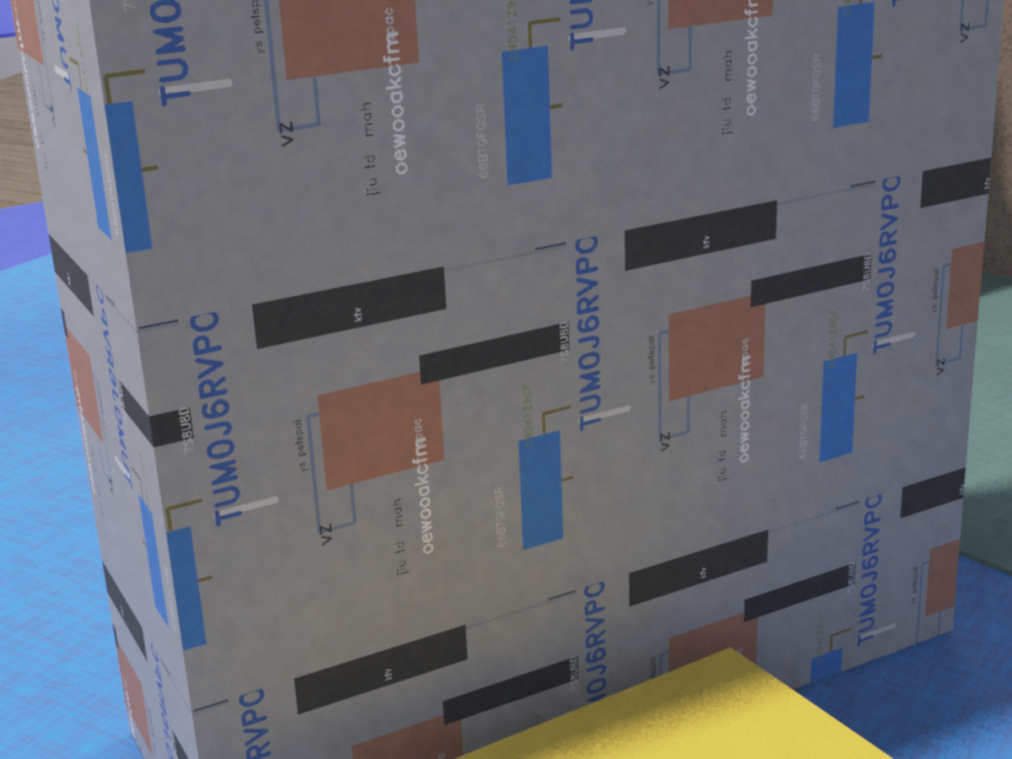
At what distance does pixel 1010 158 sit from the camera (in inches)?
21.20

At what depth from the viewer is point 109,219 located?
0.723 feet

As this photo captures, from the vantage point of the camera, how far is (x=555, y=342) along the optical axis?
256 millimetres

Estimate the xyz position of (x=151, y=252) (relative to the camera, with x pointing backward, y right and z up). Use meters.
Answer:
(-0.217, -0.052, 0.019)

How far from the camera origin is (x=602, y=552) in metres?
0.28

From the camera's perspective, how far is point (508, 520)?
0.26 meters

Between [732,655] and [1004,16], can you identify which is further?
[1004,16]

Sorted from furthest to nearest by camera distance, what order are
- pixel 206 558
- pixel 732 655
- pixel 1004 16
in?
pixel 1004 16, pixel 732 655, pixel 206 558

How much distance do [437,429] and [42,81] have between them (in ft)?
0.28

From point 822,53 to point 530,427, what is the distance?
0.08 meters

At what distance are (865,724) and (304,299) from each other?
0.15 metres

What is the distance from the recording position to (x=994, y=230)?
55.0 cm

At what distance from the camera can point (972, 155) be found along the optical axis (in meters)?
0.29

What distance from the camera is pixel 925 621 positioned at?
326mm

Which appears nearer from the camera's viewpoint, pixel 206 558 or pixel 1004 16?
pixel 206 558

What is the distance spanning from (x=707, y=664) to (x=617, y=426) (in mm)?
48

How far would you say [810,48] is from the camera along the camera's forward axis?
0.26m

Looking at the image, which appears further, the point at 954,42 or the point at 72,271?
the point at 954,42

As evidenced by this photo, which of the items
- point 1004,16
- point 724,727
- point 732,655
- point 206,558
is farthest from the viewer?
point 1004,16

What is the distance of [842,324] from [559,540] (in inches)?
2.76

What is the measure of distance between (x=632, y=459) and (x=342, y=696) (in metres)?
0.07

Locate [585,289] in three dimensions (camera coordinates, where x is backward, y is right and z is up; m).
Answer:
(-0.256, 0.014, 0.015)

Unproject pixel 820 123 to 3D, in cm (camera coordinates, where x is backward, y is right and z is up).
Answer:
(-26.8, 5.7, 4.6)
